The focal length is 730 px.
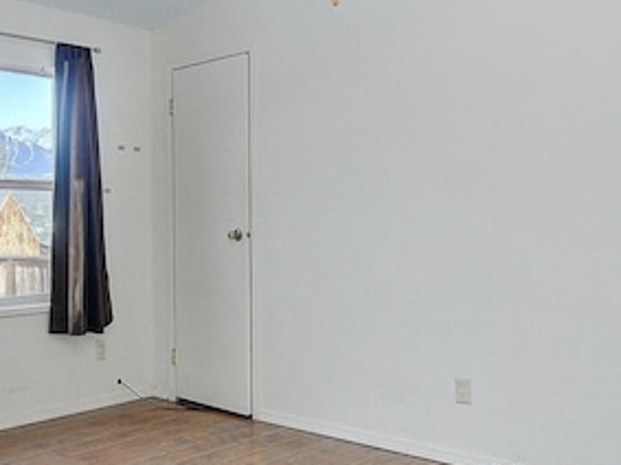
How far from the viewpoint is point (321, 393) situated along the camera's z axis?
4037mm

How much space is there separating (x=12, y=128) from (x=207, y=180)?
1214mm

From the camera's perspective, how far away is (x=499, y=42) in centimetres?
346

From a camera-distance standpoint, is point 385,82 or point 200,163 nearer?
point 385,82

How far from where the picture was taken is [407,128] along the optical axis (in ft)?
12.2

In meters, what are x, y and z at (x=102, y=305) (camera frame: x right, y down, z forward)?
(-1.26, 0.44, 4.25)

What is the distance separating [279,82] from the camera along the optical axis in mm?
4154

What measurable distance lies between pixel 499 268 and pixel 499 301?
0.15 meters

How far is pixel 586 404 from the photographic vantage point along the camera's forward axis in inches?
129

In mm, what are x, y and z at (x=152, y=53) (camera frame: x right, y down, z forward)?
(-1071, -1208, 4773)

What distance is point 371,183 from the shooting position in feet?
12.6

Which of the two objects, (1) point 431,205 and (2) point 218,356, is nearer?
(1) point 431,205

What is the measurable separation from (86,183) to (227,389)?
1515mm

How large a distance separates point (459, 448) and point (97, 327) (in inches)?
83.6

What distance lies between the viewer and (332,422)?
3994 millimetres

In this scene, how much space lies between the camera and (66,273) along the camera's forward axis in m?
4.09

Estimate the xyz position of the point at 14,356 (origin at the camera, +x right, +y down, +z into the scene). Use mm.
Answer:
(-1691, 710, 3935)

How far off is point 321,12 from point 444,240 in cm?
141

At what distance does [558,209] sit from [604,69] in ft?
1.98

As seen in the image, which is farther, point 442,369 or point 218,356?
point 218,356

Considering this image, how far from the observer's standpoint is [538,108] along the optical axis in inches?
133
